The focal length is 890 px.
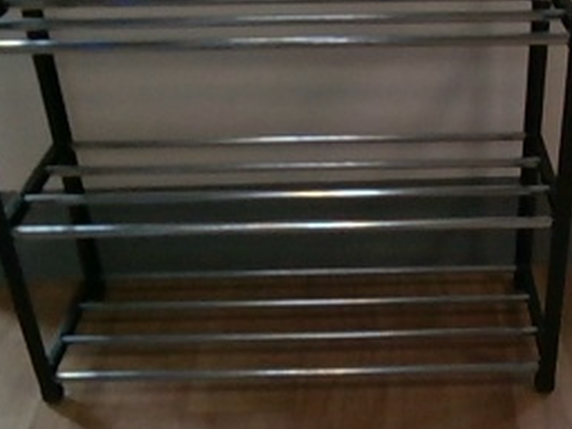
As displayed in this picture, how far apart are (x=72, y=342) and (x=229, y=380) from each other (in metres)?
0.173

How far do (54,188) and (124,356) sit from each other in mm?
205

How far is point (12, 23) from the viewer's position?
0.782 metres

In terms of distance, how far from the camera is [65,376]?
894 millimetres

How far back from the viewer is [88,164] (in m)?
1.013

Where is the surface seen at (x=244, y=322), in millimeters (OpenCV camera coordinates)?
(-43, 120, 987)

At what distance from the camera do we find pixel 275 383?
0.890 metres

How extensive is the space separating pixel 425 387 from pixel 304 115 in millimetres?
321

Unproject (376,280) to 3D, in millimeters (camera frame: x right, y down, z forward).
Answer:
(108, 78, 1051)

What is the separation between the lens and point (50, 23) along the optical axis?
0.807 meters

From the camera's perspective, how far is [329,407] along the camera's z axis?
0.850m

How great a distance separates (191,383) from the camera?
89.9cm

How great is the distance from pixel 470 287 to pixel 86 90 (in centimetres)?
47.2

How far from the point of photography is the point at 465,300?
38.05 inches

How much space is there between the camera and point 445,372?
0.857m

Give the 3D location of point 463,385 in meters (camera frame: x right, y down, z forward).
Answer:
(0.176, 0.170, 0.862)
